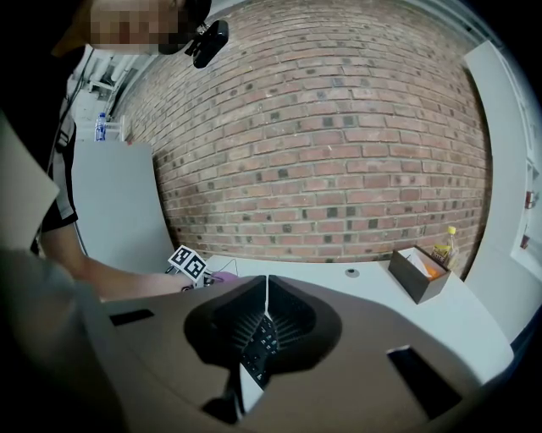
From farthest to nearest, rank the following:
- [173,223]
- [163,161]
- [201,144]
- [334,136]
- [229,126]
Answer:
[173,223] → [163,161] → [201,144] → [229,126] → [334,136]

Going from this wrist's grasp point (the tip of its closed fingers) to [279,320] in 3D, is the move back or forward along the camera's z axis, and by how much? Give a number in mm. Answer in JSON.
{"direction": "back", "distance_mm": 22}

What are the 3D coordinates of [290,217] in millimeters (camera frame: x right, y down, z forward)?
(85, 20, 534)

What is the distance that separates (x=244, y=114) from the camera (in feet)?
1.506

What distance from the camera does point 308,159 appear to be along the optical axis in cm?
45.1

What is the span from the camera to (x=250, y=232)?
607mm

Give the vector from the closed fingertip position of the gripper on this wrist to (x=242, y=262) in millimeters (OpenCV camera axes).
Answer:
(-137, 202, 517)

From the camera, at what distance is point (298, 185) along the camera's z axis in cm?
49.0

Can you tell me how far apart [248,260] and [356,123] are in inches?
30.52

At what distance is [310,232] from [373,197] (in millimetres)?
293

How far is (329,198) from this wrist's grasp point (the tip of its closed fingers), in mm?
449

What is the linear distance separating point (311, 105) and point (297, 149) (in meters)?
0.186

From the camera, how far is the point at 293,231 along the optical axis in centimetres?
54.8

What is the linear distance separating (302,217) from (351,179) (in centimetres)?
24.5

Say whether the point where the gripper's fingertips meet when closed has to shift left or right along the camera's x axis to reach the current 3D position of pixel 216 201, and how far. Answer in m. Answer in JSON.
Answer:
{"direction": "left", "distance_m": 0.265}

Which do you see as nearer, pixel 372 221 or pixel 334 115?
pixel 334 115

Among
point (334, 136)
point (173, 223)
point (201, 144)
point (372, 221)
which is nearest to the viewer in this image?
point (334, 136)

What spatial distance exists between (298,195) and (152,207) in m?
0.800

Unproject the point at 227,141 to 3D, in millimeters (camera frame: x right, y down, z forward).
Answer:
(-194, -320, 512)

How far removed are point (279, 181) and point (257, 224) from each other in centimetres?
22.2

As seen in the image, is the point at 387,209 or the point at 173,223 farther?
the point at 173,223

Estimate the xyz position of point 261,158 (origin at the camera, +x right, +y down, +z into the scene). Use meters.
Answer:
(-0.039, -0.223, 0.496)

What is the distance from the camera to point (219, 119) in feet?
1.608

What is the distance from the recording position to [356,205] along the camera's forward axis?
44.9cm

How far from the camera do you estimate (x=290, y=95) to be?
1.287 ft

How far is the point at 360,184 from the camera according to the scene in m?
0.424

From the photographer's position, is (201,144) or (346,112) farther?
(201,144)
